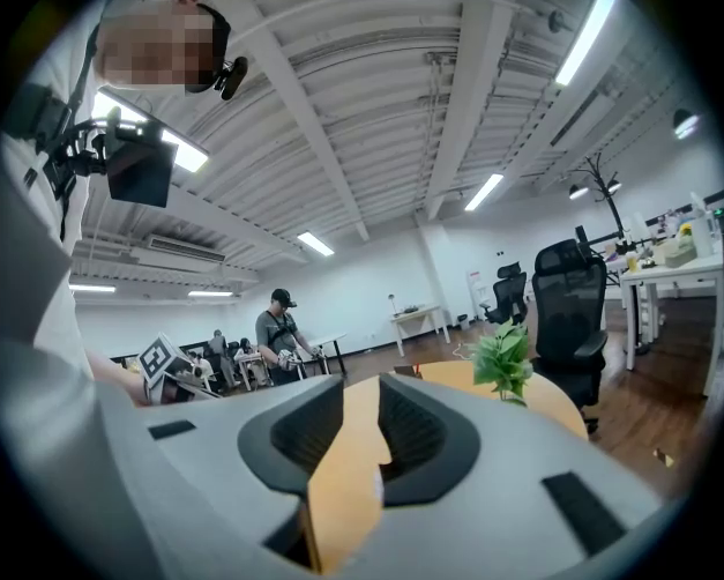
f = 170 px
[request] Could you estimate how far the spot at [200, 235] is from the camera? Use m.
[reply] Estimated at 2.27 metres.
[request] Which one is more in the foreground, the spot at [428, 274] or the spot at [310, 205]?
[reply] The spot at [310, 205] is closer to the camera.
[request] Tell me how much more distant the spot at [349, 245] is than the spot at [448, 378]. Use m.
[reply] Just about 3.73 metres.
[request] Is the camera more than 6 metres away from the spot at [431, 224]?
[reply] No
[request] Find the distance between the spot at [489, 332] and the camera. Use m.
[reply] 2.77 metres or so.
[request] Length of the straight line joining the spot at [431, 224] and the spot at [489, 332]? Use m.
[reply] Roughly 2.74 metres in a straight line.
